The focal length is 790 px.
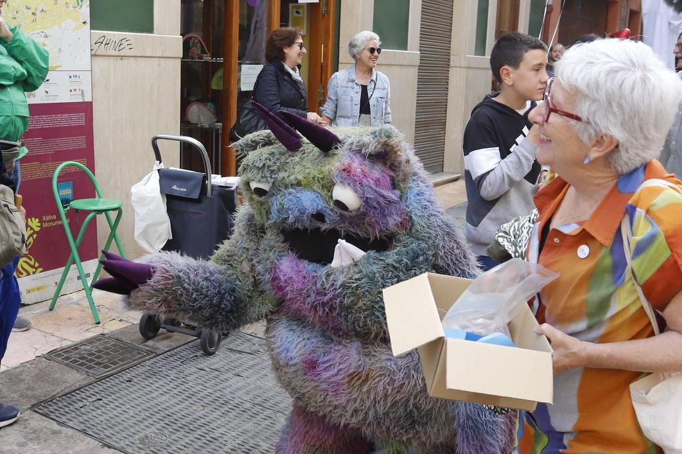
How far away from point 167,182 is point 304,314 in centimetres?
203

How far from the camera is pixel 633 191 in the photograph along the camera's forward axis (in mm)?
1678

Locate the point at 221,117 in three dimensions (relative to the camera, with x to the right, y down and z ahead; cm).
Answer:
(-112, -103, 734)

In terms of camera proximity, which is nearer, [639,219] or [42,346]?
[639,219]

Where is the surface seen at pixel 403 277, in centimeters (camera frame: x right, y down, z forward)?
(20, 16, 257)

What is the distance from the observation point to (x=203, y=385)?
4.10 m

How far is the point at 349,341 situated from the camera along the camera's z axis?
267cm

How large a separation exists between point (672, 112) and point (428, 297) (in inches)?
25.3

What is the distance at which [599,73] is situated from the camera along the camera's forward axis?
1.64m

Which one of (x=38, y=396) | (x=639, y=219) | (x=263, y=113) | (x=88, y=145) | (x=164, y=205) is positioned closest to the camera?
(x=639, y=219)

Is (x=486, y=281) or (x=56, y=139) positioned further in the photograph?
(x=56, y=139)

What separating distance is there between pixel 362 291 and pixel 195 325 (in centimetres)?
65

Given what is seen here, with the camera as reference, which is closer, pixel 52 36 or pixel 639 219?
pixel 639 219

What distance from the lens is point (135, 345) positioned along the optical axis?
456 centimetres

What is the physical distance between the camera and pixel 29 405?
370 centimetres

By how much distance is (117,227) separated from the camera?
543 centimetres

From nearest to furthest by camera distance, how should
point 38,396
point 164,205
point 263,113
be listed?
point 263,113, point 38,396, point 164,205

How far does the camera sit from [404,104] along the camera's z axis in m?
9.62

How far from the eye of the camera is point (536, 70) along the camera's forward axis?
3383mm

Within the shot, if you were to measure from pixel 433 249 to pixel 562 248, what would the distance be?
34.1 inches

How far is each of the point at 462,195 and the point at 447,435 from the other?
7.61m

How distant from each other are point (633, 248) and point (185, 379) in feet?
9.93

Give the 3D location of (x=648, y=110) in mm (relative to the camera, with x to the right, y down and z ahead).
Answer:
(625, -237, 1627)
